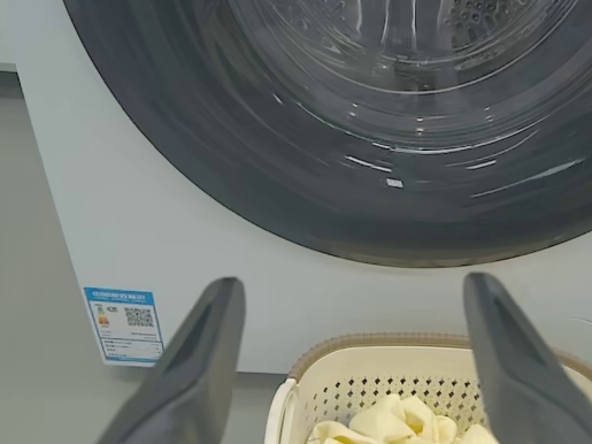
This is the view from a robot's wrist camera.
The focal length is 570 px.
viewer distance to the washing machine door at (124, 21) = 354 millimetres
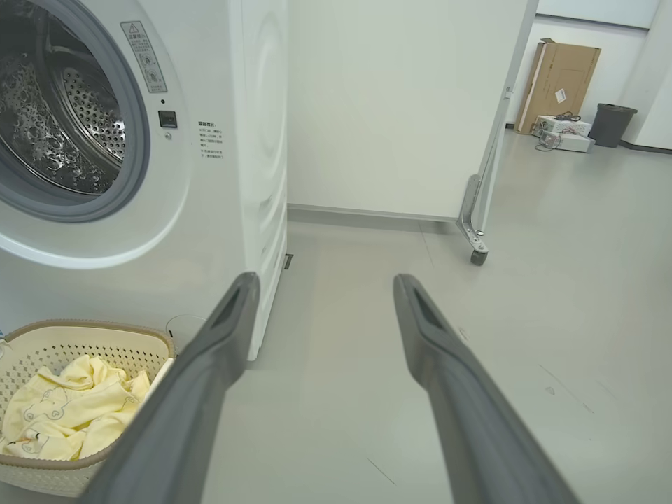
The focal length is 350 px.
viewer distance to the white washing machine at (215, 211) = 460 millimetres
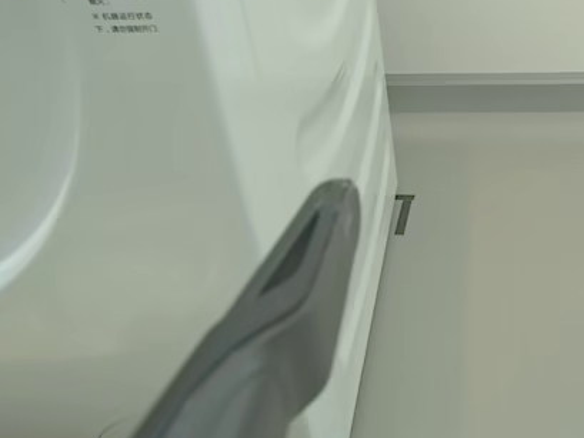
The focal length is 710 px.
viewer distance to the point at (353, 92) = 617 millimetres
